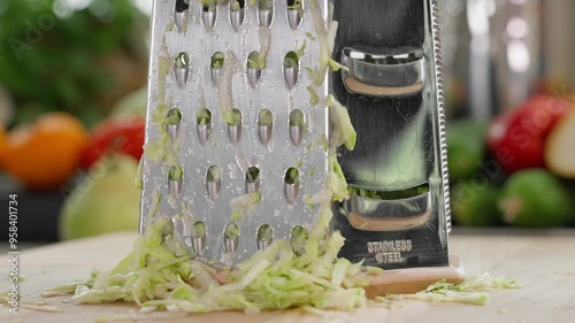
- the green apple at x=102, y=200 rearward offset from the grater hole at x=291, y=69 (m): 0.273
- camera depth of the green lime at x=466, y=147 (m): 0.987
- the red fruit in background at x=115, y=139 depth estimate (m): 1.025
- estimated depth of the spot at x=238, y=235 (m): 0.665
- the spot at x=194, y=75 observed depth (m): 0.675
